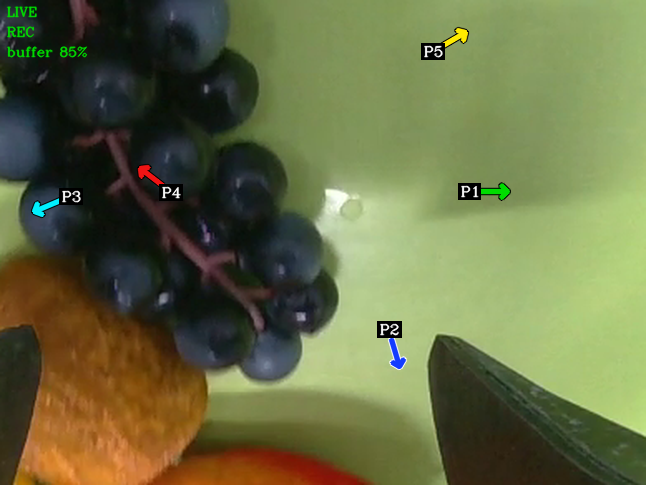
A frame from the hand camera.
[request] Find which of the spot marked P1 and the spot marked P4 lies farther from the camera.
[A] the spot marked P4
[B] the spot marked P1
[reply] B
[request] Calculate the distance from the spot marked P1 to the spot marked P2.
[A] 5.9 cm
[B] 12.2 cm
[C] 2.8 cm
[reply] A
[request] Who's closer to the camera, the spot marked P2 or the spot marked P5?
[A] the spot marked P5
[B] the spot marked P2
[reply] A
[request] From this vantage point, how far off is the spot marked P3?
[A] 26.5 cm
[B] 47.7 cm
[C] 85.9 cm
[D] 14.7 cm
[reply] D
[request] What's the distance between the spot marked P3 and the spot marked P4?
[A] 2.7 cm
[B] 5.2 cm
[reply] A
